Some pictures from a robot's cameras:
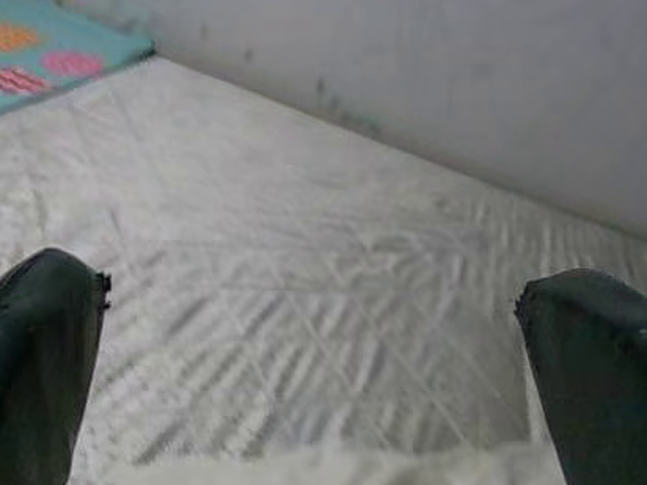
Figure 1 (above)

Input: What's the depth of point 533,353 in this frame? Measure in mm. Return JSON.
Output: {"answer_mm": 107}
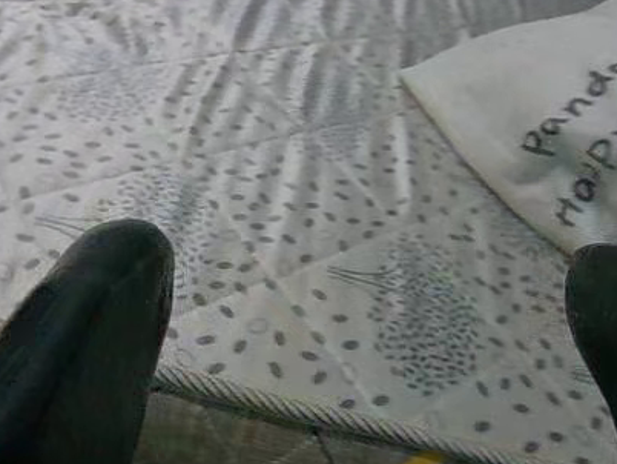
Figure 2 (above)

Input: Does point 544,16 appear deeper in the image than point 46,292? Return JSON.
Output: {"answer": true}
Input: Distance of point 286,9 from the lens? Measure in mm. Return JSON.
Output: {"answer_mm": 557}
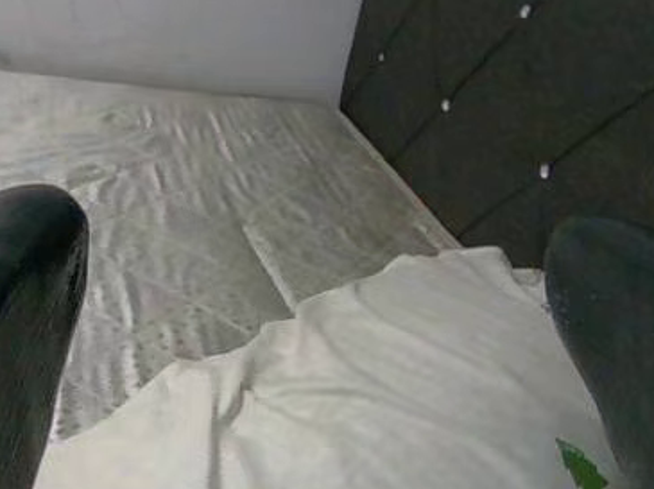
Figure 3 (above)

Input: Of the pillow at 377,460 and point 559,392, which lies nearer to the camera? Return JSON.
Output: {"answer": "pillow at 377,460"}
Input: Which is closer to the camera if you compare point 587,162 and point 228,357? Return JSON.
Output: {"answer": "point 228,357"}
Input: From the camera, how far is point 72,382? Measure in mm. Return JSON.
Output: {"answer_mm": 673}
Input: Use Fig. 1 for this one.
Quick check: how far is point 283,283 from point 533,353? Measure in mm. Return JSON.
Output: {"answer_mm": 724}
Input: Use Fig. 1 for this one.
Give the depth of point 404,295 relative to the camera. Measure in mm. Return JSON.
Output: {"answer_mm": 886}
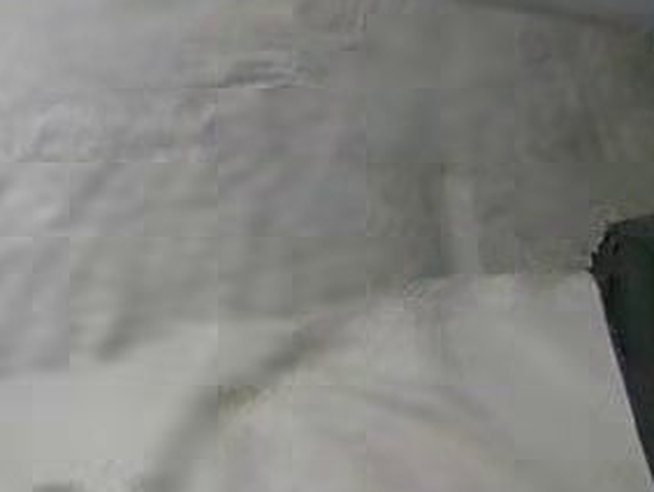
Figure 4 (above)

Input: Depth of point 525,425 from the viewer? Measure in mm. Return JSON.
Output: {"answer_mm": 449}
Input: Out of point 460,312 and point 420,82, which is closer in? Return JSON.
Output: {"answer": "point 460,312"}
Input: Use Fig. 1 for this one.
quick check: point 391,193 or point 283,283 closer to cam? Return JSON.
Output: {"answer": "point 283,283"}
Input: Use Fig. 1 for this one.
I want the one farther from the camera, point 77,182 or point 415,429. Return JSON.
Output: {"answer": "point 77,182"}
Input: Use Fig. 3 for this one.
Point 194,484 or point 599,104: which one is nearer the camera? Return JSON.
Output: {"answer": "point 194,484"}
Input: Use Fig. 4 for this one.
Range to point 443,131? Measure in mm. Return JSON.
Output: {"answer_mm": 1029}
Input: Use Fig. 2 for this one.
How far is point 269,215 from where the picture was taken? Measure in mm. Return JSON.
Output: {"answer_mm": 374}
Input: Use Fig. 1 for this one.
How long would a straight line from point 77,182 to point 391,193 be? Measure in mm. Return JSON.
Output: {"answer_mm": 544}
